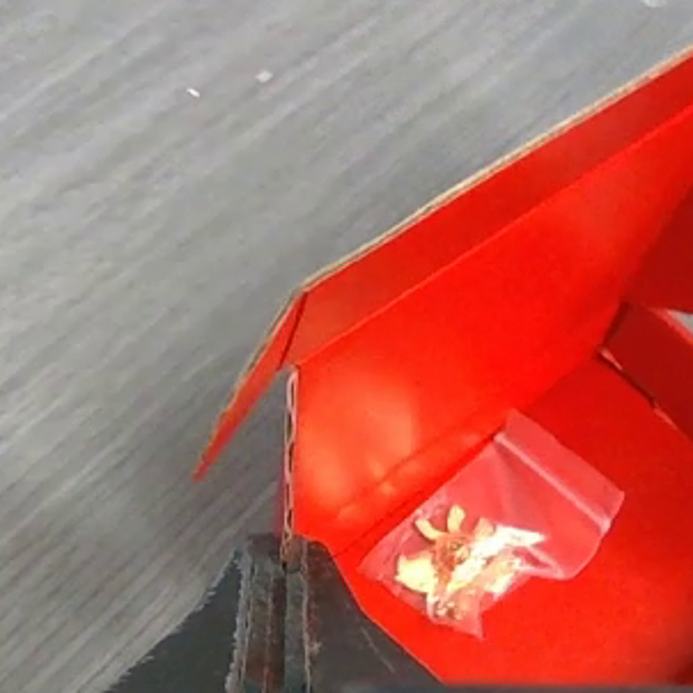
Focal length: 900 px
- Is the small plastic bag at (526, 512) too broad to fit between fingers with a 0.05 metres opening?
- No.
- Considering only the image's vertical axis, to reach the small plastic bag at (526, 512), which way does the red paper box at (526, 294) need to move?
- Down.
